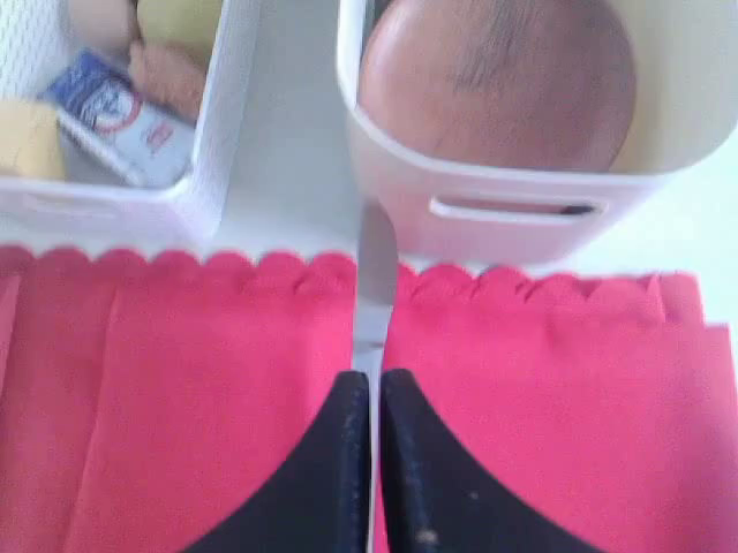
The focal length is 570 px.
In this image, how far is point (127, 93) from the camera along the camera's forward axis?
355 mm

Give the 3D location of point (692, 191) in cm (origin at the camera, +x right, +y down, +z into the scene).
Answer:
(22.1, -4.2, 38.9)

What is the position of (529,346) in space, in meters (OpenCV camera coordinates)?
(0.102, 0.057, 0.354)

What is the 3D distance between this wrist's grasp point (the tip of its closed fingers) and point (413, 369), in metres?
0.234

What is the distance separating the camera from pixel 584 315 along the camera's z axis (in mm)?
353

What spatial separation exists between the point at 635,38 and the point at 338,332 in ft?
0.818

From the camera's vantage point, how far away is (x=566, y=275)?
1.204ft

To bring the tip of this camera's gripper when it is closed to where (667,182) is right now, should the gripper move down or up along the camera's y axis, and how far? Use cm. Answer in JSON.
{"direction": "up", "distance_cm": 6.3}

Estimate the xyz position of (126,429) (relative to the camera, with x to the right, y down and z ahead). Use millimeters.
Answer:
(-141, 103, 337)

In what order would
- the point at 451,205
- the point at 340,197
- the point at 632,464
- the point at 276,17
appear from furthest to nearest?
the point at 276,17, the point at 340,197, the point at 632,464, the point at 451,205

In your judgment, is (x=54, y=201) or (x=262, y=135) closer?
(x=54, y=201)

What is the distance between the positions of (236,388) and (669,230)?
29.7cm

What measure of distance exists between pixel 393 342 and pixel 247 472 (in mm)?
114

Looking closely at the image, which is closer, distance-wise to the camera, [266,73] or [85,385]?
[85,385]

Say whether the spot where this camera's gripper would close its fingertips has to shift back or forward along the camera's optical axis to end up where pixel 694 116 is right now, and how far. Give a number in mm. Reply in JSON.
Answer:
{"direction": "forward", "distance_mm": 144}

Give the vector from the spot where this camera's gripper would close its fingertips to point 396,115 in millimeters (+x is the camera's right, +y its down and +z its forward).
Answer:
(15, -111, 199)

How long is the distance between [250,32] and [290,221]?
0.464 ft

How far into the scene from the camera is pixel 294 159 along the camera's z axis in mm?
398

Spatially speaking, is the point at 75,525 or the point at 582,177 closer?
the point at 582,177

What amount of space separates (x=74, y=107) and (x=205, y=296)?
14.0 centimetres

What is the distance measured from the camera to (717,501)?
0.313 meters

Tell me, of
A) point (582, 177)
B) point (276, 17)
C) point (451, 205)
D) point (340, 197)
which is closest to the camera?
point (582, 177)

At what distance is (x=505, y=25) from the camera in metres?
0.320

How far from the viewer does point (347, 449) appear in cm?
8.5

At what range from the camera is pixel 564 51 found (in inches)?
12.34

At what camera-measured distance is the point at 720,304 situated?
0.363m

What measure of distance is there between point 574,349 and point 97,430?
0.288 metres
